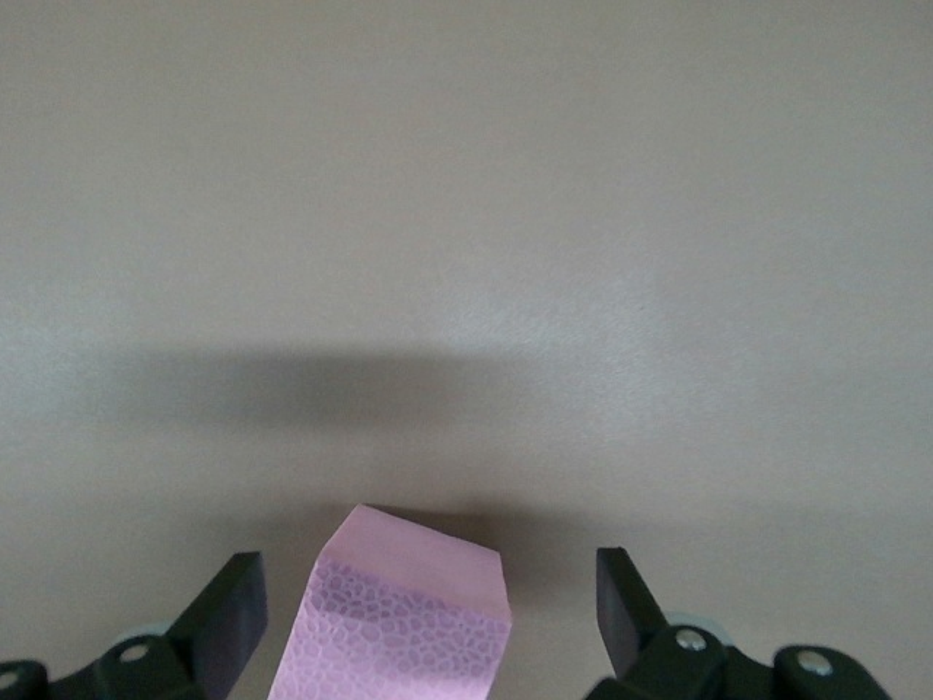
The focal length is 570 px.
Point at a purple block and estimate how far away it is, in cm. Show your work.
Location: (403, 619)
Edge pixels: (304, 598), (498, 665)
Apparent size = √((498 - 304)² + (665 - 598)²) = 205 px
True size ≈ 5.7 cm
Distance from the camera = focal length × true size / apparent size = 570 × 5.7 / 205 = 15.8 cm
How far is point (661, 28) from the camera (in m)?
0.219
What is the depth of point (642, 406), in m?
0.216
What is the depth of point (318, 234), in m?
0.219
